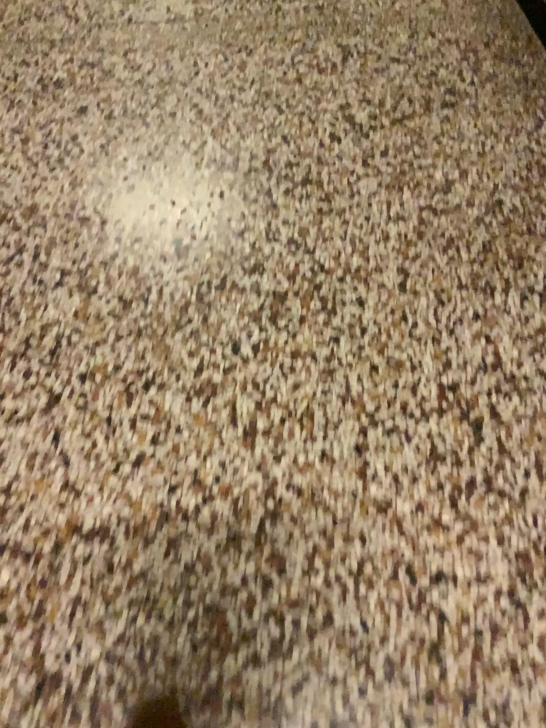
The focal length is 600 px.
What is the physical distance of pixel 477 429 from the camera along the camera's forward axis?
1.22 metres

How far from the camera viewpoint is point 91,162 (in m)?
1.55

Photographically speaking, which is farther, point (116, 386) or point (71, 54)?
point (71, 54)

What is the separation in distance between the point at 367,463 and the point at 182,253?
2.11 ft

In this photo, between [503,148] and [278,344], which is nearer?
[278,344]

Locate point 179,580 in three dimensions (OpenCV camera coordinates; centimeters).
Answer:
(-16, 39, 105)

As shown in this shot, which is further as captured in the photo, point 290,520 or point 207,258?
point 207,258

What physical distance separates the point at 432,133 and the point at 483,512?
106cm

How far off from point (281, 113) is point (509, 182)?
2.11 feet

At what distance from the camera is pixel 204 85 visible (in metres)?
1.74

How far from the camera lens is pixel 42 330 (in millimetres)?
1289

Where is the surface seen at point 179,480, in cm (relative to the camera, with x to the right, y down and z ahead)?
(-17, 23, 114)

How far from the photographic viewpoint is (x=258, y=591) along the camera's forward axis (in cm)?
104

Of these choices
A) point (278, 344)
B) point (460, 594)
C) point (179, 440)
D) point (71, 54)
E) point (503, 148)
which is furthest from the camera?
point (71, 54)

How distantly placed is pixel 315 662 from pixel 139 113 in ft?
4.64

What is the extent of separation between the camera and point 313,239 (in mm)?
1451

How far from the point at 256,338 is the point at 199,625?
576mm

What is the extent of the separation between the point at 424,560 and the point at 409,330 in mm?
492

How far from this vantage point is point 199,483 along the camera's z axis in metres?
1.14

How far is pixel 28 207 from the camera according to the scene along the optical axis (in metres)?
1.47

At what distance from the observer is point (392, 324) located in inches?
52.6

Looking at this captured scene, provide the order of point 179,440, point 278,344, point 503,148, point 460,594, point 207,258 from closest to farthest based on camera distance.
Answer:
1. point 460,594
2. point 179,440
3. point 278,344
4. point 207,258
5. point 503,148

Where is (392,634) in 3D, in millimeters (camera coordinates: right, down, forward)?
(203, 468, 1019)
